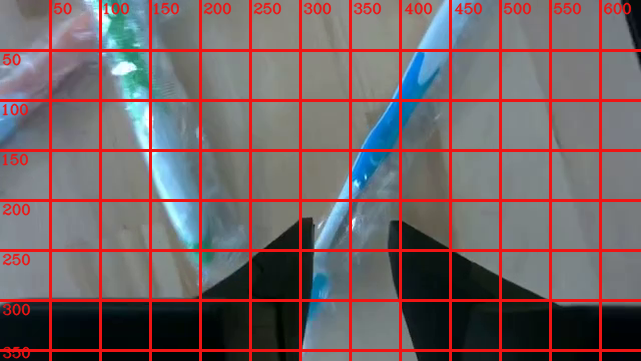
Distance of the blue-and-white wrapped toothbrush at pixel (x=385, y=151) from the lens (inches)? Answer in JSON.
{"result_in": 5.3}
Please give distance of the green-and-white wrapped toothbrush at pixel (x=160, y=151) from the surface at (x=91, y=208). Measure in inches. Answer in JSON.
{"result_in": 1.5}
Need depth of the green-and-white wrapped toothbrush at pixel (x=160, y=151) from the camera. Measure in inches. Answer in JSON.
{"result_in": 4.9}
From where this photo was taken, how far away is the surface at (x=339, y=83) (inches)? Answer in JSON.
{"result_in": 5.4}
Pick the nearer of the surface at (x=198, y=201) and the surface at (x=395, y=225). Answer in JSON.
{"result": "surface at (x=395, y=225)"}
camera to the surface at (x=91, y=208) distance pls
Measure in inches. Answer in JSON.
{"result_in": 5.1}
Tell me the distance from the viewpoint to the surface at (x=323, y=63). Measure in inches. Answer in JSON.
{"result_in": 5.4}
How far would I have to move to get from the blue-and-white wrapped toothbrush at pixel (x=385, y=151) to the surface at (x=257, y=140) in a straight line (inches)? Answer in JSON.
{"result_in": 2.1}
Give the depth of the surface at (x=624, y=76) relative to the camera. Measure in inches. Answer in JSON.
{"result_in": 5.9}
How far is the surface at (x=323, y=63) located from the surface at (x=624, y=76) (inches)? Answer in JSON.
{"result_in": 5.5}
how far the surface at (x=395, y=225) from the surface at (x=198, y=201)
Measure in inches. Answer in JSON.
{"result_in": 3.0}
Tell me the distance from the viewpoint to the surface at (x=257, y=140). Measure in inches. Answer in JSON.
{"result_in": 5.3}
